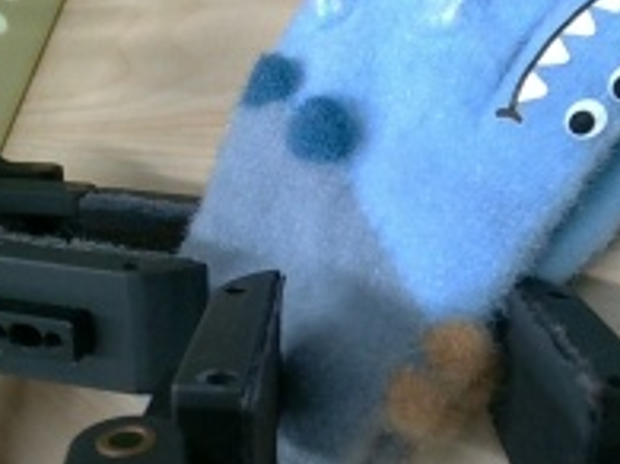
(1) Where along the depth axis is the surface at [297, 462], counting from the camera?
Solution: about 111mm
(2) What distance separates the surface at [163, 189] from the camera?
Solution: about 196mm
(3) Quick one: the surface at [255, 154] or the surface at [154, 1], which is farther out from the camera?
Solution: the surface at [154, 1]
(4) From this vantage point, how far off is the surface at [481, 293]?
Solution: about 99mm
